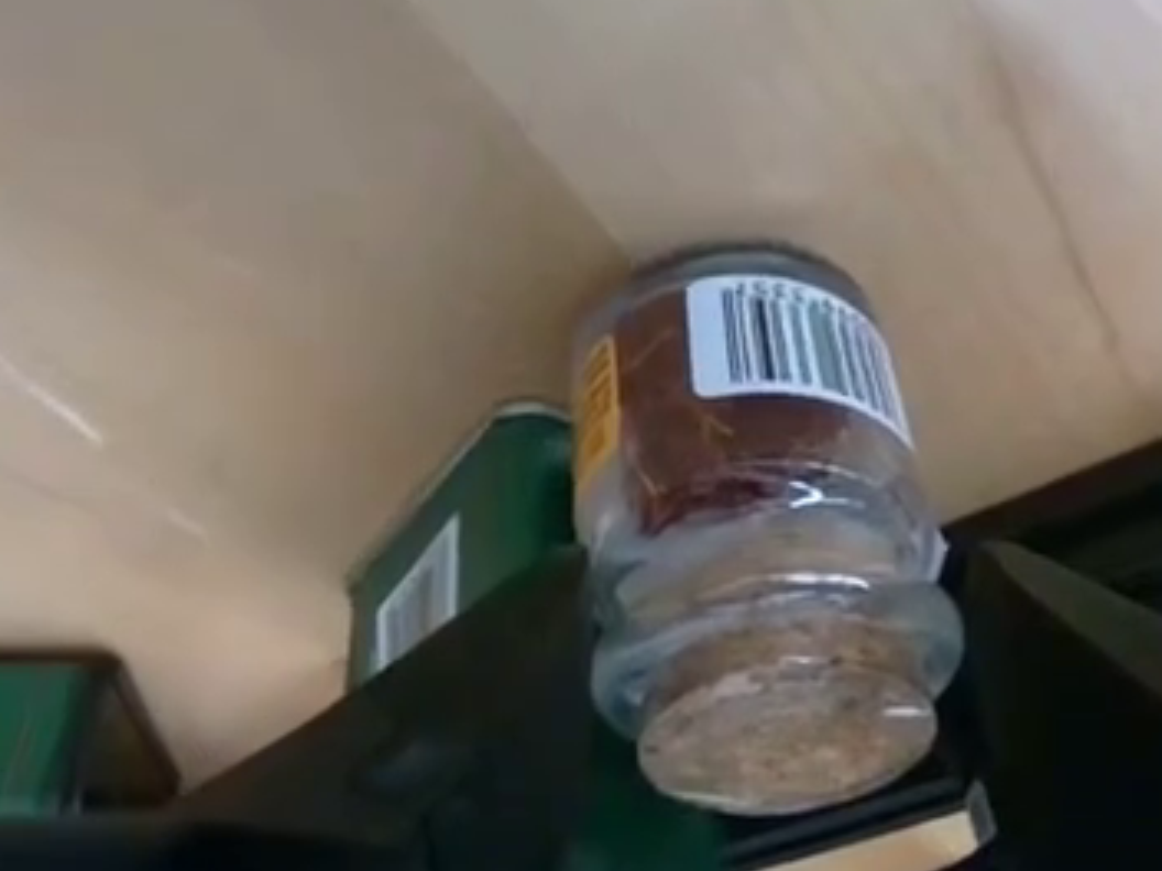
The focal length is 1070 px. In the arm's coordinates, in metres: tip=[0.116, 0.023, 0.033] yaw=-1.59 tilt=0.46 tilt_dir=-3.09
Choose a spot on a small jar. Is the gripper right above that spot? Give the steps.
Small jar: pixel (760, 529)
Where the gripper would land: (782, 591)
Offset right in the picture ≈ -0.002 m
Offset up in the picture ≈ 0.009 m
Picture right, in the arm's axes = (cos(yaw), sin(yaw)) = (cos(-1.59), sin(-1.59)) = (-0.019, -1.000)
Picture up, in the arm's axes = (-sin(yaw), cos(yaw)) = (1.000, -0.019)
Move = offset right × picture right + offset up × picture up = -0.002 × (-0.019, -1.000) + 0.009 × (1.000, -0.019) = (0.009, 0.002) m
New position = tip + move = (0.116, 0.023) + (0.009, 0.002) = (0.125, 0.025) m
Length of the move = √(0.009² + 0.002²) = 0.009 m
Lined up (within 0.02 m)? 0.009 < 0.02, so yes
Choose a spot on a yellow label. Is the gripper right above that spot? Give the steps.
Yellow label: pixel (599, 374)
Where the gripper would land: (782, 591)
Offset right in the picture ≈ -0.019 m
Offset up in the picture ≈ 0.005 m
Picture right, in the arm's axes = (cos(yaw), sin(yaw)) = (cos(-1.59), sin(-1.59)) = (-0.019, -1.000)
Picture up, in the arm's axes = (-sin(yaw), cos(yaw)) = (1.000, -0.019)
Move = offset right × picture right + offset up × picture up = -0.019 × (-0.019, -1.000) + 0.005 × (1.000, -0.019) = (0.005, 0.019) m
New position = tip + move = (0.116, 0.023) + (0.005, 0.019) = (0.121, 0.042) m
Length of the move = √(0.005² + 0.019²) = 0.01965 m
Lined up (within 0.02 m)? 0.01965 < 0.02, so yes
